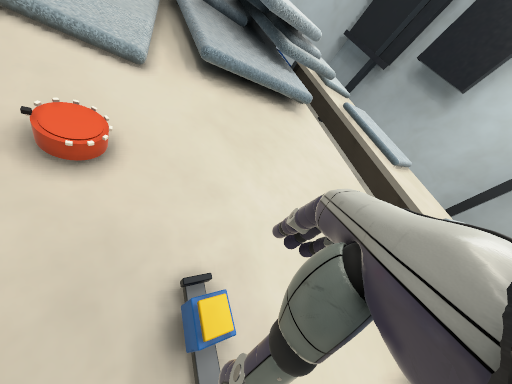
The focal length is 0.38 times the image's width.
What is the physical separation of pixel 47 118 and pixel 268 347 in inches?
16.28

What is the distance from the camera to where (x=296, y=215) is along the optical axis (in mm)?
158

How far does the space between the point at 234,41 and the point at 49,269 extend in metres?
0.931

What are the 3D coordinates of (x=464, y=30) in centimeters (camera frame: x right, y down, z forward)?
(251.8, -195.0, 249.2)

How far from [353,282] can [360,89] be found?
449.8cm

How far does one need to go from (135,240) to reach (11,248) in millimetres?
125

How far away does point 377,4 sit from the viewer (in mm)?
3327

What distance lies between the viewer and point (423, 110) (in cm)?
296.3

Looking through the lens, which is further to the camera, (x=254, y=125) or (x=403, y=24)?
(x=403, y=24)

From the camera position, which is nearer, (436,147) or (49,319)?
(49,319)

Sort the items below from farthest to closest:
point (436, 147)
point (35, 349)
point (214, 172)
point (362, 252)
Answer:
point (436, 147)
point (214, 172)
point (35, 349)
point (362, 252)

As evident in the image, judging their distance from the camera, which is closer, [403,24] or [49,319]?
[49,319]

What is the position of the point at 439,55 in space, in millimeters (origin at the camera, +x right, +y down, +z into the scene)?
(2374, -1766, 2669)

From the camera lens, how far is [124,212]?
0.329m

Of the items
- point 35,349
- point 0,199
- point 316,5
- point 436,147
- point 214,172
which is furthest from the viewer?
point 316,5

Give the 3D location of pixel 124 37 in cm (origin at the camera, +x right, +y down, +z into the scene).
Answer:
(-34.0, -40.0, 53.4)

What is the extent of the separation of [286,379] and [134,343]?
0.248m

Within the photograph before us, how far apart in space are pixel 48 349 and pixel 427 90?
4129 millimetres

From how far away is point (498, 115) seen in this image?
7.855 ft

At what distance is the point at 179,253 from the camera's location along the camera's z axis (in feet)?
1.106

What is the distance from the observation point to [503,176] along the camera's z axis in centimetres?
234.2

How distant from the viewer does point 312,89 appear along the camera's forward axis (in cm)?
248.2

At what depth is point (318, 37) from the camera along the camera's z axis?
0.993 metres
